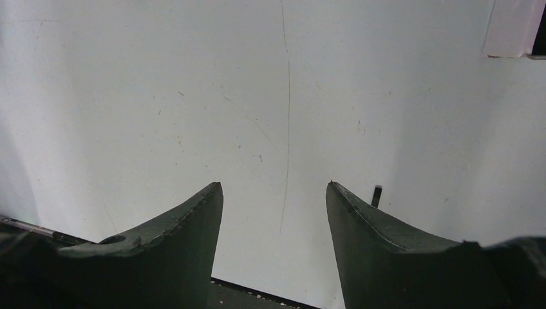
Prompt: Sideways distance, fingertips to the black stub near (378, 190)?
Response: right by 100mm

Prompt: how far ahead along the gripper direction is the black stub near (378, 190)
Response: roughly 63mm

